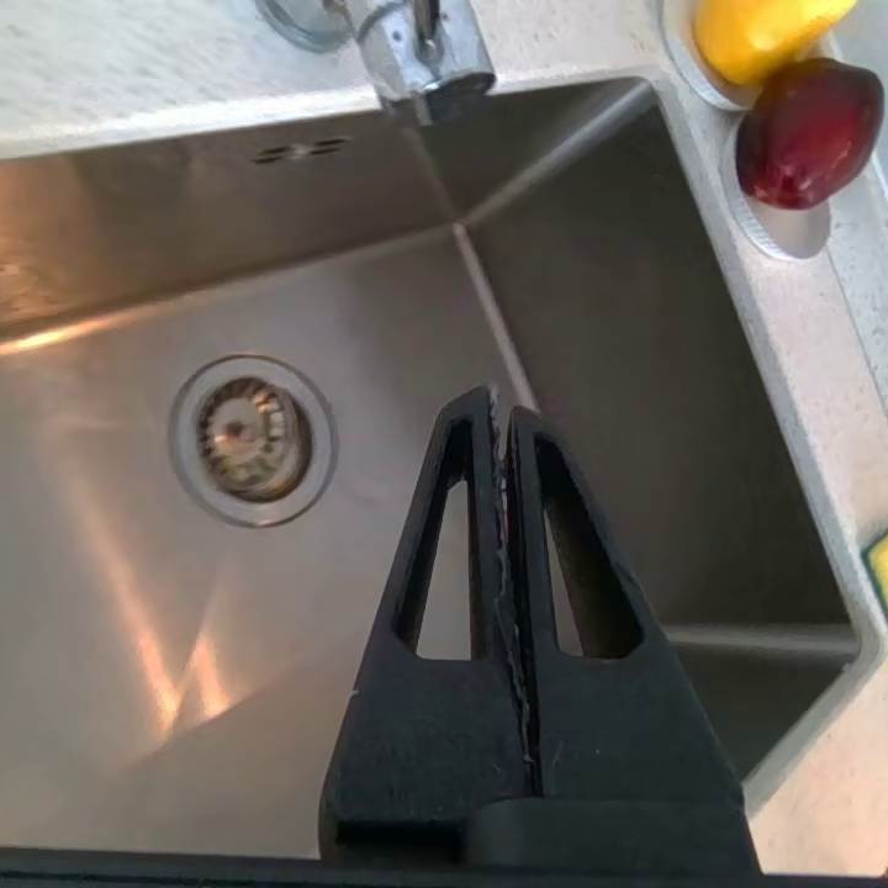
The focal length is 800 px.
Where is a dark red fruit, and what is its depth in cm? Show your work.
Position in the image: (810, 125)
Edges: (746, 115), (871, 153)
Apparent size = sqrt((871 - 746)^2 + (153 - 115)^2) = 131 px
Actual size: about 7.7 cm
Depth = focal length * actual size / apparent size = 800 * 7.7 / 131 = 47.0 cm
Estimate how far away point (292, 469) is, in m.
0.55
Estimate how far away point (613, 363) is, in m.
0.60
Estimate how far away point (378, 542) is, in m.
0.57
